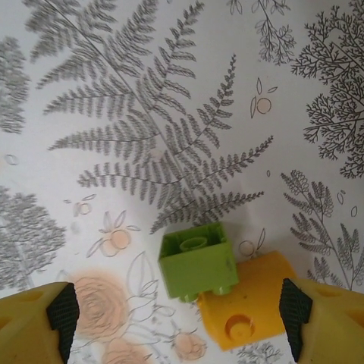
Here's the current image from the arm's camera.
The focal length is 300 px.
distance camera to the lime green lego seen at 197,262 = 125 millimetres.
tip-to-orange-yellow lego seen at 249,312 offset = Right by 32 millimetres / down by 36 millimetres / forward by 24 millimetres.
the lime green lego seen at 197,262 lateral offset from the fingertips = Right by 8 millimetres.
